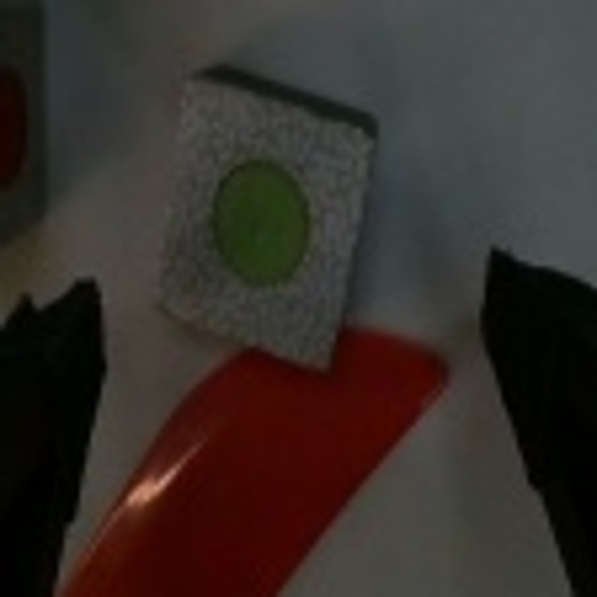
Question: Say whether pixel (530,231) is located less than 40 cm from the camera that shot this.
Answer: Yes

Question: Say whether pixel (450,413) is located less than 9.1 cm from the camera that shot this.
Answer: No

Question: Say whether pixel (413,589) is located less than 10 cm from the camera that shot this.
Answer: No

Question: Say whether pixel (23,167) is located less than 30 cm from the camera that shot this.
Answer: Yes

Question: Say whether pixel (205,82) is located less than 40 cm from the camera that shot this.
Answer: Yes

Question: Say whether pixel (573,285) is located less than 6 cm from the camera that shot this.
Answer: No

